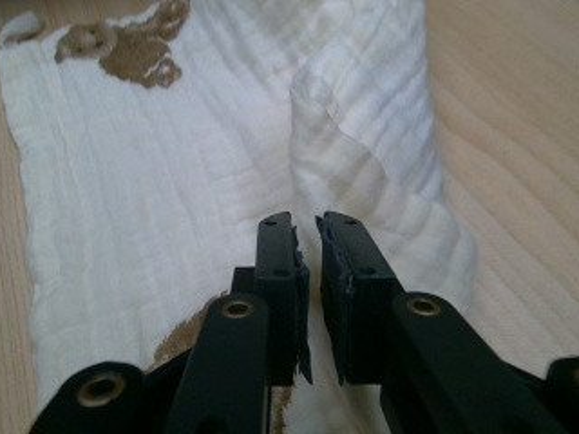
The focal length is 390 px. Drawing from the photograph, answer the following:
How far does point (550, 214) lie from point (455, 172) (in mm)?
36

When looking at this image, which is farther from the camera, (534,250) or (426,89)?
(426,89)

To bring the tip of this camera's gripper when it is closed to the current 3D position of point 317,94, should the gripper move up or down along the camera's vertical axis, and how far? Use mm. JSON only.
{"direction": "up", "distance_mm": 51}

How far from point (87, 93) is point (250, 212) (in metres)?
0.11

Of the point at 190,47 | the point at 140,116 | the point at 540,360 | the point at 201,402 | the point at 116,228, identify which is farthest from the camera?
the point at 190,47

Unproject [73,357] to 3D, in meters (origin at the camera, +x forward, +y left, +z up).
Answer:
(0.130, 0.074, -0.048)

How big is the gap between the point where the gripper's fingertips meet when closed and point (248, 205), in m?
0.05

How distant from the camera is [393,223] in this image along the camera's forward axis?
0.12 metres

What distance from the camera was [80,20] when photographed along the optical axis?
0.22 metres

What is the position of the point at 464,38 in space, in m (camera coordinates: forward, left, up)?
(0.195, -0.085, 0.087)

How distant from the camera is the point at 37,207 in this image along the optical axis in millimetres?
161

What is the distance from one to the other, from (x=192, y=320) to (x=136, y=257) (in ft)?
0.11

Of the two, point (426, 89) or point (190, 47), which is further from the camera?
point (190, 47)

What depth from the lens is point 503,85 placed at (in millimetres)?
179

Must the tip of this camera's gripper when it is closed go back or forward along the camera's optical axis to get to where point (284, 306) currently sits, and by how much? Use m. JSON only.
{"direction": "back", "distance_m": 0.041}

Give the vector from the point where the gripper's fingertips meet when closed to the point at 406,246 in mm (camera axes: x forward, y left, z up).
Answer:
(8, -31, -3)

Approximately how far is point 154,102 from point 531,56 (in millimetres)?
178

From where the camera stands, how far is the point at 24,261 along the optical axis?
0.15m

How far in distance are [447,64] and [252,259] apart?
0.13 meters

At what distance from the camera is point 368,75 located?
6.30 inches

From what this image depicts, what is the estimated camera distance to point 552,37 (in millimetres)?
192

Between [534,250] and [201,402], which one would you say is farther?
[534,250]

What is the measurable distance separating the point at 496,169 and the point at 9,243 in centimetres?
19.7

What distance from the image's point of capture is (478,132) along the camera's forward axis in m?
0.17

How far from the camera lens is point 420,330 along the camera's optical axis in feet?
0.20

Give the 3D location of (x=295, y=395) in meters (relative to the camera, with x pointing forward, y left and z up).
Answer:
(0.102, -0.002, -0.046)

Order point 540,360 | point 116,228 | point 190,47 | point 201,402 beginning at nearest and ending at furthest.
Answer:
point 201,402 → point 540,360 → point 116,228 → point 190,47
